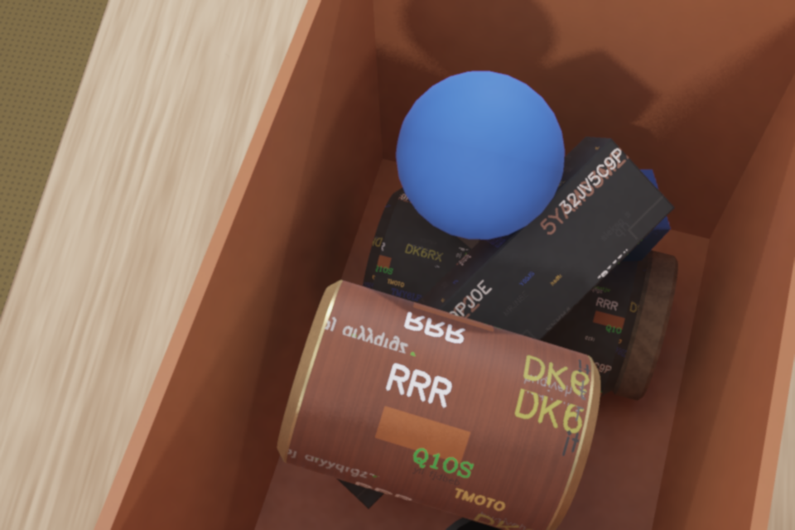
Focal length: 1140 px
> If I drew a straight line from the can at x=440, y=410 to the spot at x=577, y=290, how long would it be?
3.7 inches
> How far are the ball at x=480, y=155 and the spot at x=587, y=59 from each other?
5.0 inches
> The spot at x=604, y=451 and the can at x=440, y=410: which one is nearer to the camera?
The can at x=440, y=410
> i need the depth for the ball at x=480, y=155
16.6 inches
